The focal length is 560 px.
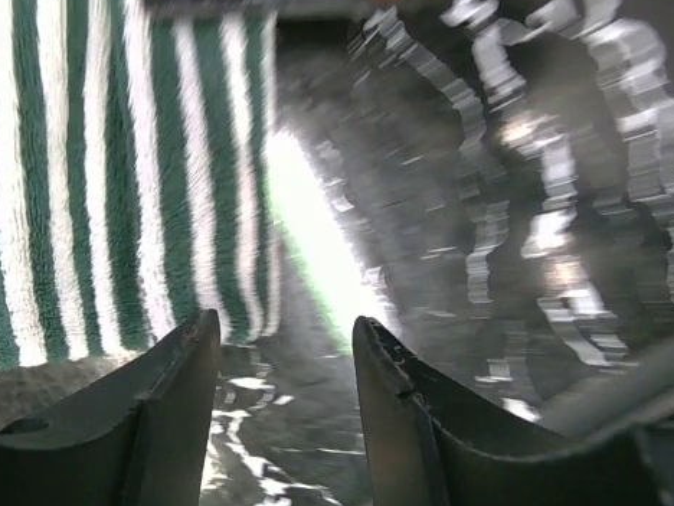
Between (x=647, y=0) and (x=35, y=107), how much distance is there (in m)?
0.25

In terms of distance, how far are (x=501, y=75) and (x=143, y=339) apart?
0.590 feet

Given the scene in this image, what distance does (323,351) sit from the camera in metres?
0.24

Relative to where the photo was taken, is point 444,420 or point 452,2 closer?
point 444,420

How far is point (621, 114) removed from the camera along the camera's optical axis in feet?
0.82

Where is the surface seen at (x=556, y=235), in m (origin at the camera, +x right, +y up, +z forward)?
(0.095, 0.007, 0.252)

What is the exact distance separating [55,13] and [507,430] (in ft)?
0.65

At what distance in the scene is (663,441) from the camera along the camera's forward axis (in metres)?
0.04

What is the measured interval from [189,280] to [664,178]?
21.2 cm

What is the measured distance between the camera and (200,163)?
8.40 inches

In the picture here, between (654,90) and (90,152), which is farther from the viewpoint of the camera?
(654,90)

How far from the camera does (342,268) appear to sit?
0.23 metres

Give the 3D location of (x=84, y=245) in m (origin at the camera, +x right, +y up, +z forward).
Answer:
(-0.096, 0.003, 0.205)

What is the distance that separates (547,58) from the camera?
0.782 ft

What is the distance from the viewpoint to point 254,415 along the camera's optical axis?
0.23 metres

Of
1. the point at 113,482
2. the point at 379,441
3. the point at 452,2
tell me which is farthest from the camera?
the point at 452,2

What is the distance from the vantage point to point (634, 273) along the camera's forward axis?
0.26 m

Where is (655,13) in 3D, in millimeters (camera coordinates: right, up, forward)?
(133, 100, 246)

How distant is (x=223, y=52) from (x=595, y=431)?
240 mm

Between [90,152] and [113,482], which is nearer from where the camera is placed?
[113,482]

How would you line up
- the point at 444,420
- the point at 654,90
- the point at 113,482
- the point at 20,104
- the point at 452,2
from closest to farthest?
the point at 113,482, the point at 444,420, the point at 20,104, the point at 452,2, the point at 654,90

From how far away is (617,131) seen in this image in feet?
0.82

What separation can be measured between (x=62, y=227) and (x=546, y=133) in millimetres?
199
